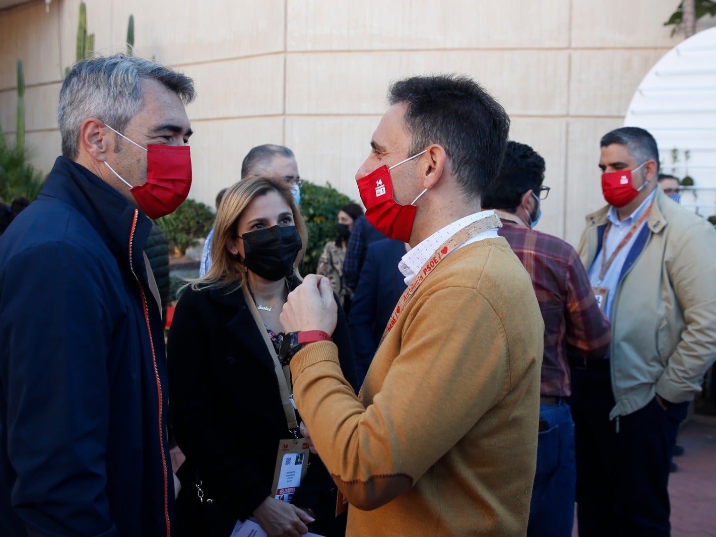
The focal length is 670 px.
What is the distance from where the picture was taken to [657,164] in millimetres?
4081

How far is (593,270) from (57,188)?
331 cm

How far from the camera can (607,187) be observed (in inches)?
160

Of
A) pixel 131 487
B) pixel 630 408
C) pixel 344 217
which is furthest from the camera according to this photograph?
pixel 344 217

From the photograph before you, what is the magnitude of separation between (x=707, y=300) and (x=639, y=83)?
18.4 feet

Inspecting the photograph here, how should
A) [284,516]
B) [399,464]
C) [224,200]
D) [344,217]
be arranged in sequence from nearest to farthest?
1. [399,464]
2. [284,516]
3. [224,200]
4. [344,217]

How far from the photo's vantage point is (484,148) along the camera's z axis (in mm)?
1818

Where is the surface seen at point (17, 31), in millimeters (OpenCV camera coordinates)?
(-6775, -4705, 13134)

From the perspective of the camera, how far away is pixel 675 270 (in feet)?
12.3

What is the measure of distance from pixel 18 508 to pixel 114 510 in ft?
0.87

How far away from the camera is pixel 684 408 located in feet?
12.5

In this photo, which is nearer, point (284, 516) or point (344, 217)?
point (284, 516)

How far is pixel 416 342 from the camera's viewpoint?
4.97ft

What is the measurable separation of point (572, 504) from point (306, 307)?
2098 mm

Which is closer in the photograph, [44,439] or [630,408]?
[44,439]

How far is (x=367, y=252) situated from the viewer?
4150 mm

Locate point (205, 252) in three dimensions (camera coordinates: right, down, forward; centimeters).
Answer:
(-98, -11, 429)

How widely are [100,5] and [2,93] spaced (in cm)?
339

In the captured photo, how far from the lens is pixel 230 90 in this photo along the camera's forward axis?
10.3m

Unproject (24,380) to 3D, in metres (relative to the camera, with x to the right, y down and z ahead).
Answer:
(-0.77, 0.26, 1.52)

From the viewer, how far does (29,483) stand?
4.92ft

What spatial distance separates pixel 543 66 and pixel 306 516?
7682 mm

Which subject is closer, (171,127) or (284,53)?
(171,127)
